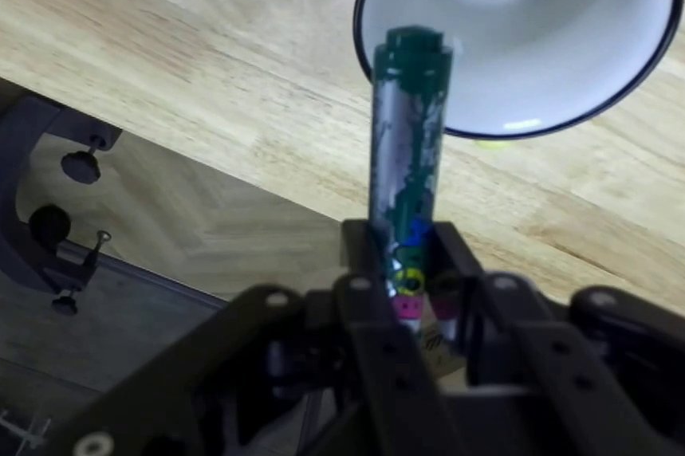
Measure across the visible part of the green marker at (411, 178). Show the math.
Real size: about 1.7 cm
Endpoints: (370, 173), (436, 181)
Size in pixels = sqrt((436 - 370)^2 + (181 - 173)^2) = 66 px
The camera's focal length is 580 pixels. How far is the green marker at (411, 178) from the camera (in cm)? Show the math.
Distance = focal length * real size / size in pixels = 580 * 1.7 / 66 = 14.9 cm
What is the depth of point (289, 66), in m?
0.328
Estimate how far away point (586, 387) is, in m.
0.088
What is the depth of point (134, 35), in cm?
33.4
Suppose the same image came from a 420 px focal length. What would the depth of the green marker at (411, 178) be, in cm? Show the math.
Distance = focal length * real size / size in pixels = 420 * 1.7 / 66 = 10.8 cm
